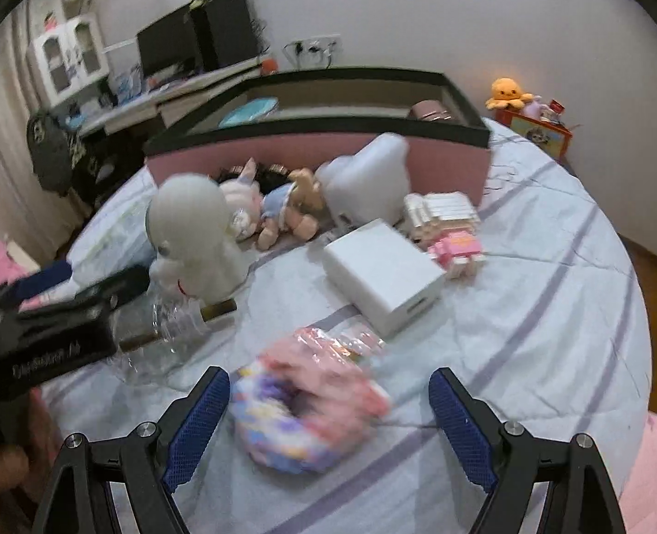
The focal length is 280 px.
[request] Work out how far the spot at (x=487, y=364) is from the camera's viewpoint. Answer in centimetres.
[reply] Around 10.8 cm.
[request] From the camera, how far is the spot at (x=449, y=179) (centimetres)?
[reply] Around 17.6 cm.
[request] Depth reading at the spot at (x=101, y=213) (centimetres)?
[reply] Around 24.9 cm.
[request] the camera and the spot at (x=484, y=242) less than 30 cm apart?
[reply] Yes.
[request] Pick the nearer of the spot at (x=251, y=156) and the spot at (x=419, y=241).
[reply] The spot at (x=419, y=241).
